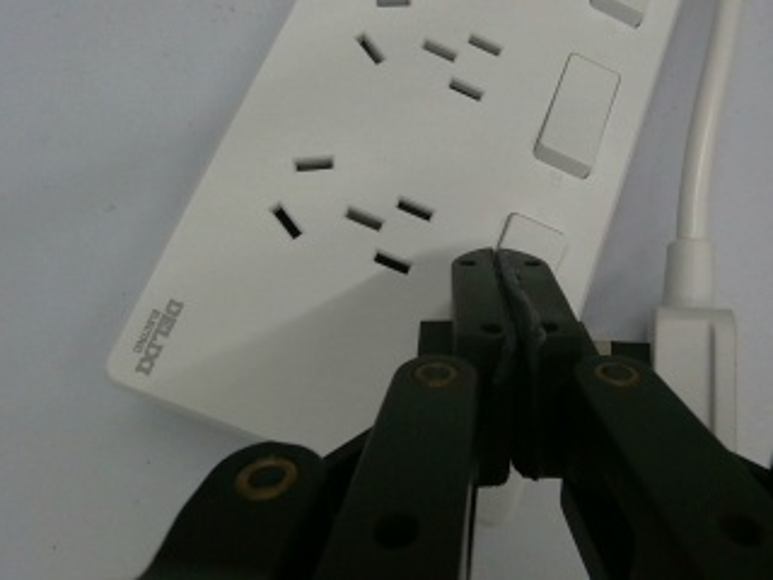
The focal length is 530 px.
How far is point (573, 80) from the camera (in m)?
0.121
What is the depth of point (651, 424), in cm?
6.4
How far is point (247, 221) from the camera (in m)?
0.107
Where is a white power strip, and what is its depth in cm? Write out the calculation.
Pixel: (431, 136)
Edge pixels: (228, 135), (595, 263)
Apparent size = √((595 − 228)² + (263 − 135)²) = 389 px
Real size ≈ 8.3 cm
Depth = focal length × real size / apparent size = 530 × 8.3 / 389 = 11.3 cm
